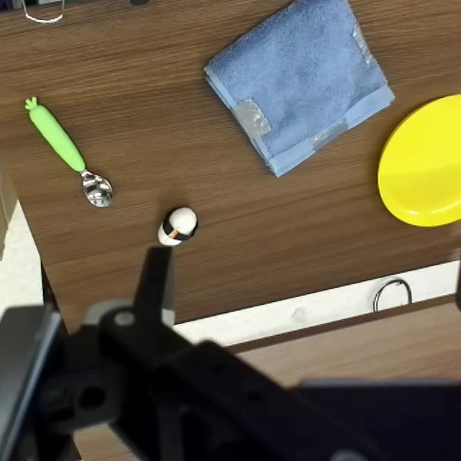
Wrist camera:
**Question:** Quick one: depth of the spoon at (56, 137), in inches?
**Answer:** 22.3

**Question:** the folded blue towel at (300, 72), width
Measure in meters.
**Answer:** 0.162

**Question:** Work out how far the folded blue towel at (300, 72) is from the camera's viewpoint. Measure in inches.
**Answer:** 22.5

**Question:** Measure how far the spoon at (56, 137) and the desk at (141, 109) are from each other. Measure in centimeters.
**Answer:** 9.7

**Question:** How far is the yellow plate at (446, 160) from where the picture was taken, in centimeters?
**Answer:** 67.8

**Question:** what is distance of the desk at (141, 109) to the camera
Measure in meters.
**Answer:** 0.595

